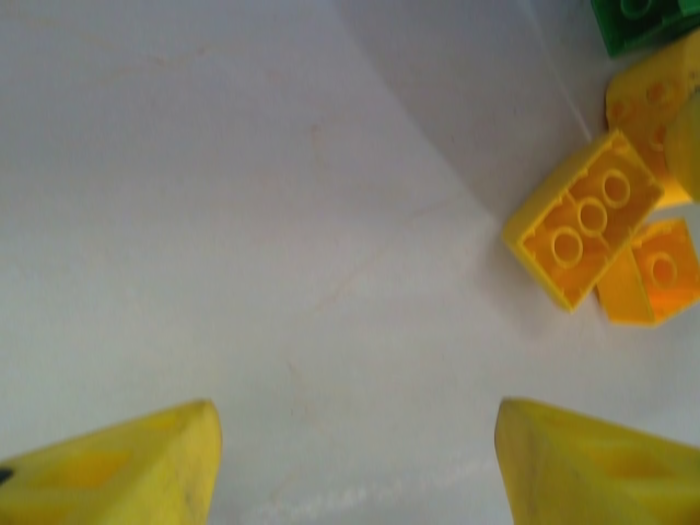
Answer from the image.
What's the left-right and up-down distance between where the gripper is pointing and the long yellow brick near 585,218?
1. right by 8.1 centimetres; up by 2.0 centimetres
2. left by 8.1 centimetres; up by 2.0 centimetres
1
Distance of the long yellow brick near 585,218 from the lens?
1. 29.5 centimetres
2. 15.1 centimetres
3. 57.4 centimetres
2
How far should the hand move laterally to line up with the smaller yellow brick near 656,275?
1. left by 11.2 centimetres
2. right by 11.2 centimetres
2
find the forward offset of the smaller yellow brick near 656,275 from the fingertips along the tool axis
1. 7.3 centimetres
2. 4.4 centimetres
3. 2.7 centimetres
1
